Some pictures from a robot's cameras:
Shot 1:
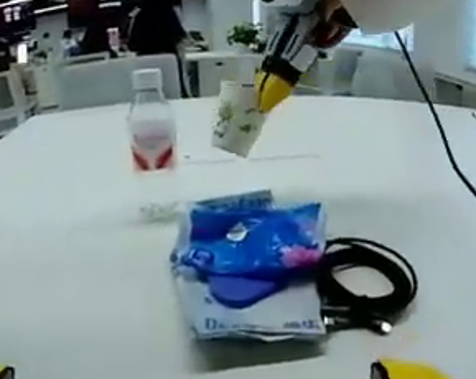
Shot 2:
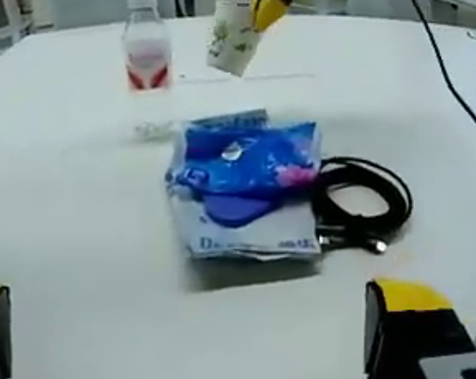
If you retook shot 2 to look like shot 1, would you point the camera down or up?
up
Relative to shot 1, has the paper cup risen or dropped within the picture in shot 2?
risen
